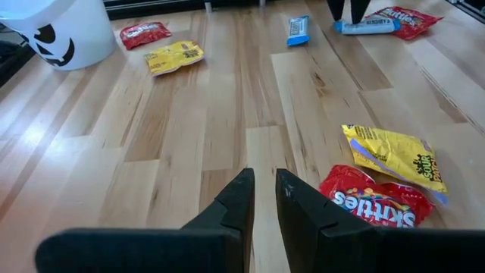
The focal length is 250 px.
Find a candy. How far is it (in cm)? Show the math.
Location: (139, 34)
Opposite edges: (122, 40), (163, 26)
Span in pixels = √((163 - 122)² + (40 - 26)²) = 43 px
True span ≈ 7.4 cm
Distance from the camera = focal length · true span / span in pixels = 250 · 7.4 / 43 = 43.0 cm
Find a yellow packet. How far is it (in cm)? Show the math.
Location: (177, 55)
Opposite edges: (148, 65), (200, 47)
Span in pixels = √((200 - 148)² + (65 - 47)²) = 55 px
True span ≈ 8.1 cm
Distance from the camera = focal length · true span / span in pixels = 250 · 8.1 / 55 = 36.8 cm
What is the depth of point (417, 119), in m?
0.249
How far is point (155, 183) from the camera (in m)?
0.228
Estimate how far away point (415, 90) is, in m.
0.278
